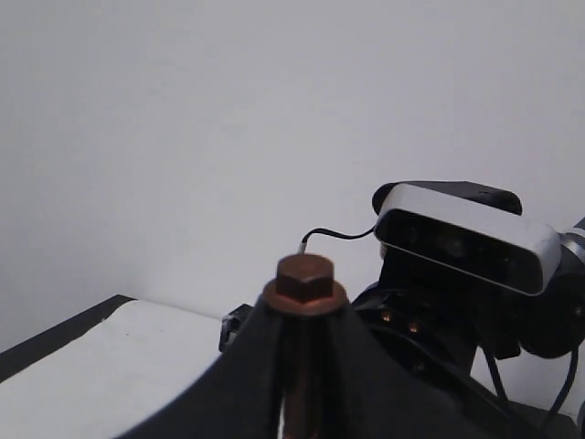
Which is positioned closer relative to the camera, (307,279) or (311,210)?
(307,279)

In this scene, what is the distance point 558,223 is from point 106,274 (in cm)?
73.8

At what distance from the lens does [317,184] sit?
0.686m

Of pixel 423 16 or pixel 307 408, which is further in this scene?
pixel 423 16

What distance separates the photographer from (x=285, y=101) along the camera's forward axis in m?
0.670

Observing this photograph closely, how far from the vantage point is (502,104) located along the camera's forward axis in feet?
1.919

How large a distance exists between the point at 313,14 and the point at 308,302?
1.982 feet

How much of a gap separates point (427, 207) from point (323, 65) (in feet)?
1.623

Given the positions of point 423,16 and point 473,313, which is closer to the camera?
point 473,313

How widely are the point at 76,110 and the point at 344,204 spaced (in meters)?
0.482

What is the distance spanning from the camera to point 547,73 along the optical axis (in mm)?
561

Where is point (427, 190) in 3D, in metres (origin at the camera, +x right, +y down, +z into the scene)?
(0.057, -0.004, 0.191)

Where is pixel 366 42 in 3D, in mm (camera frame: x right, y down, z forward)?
(100, -214, 615)

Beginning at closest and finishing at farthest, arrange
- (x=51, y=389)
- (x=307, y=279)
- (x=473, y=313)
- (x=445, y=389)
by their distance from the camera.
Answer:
(x=307, y=279) → (x=445, y=389) → (x=473, y=313) → (x=51, y=389)

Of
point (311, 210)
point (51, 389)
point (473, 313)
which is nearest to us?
point (473, 313)

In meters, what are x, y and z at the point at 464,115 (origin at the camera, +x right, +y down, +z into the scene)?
(0.227, -0.112, 0.602)

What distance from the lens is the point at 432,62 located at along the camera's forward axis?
0.597 m

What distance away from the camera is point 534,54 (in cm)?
56.1

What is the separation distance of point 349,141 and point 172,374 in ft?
1.309

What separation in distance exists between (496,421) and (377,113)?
1.669 feet

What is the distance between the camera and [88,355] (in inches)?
23.64

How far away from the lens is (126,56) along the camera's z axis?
0.726m

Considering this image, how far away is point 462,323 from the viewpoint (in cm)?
20.9
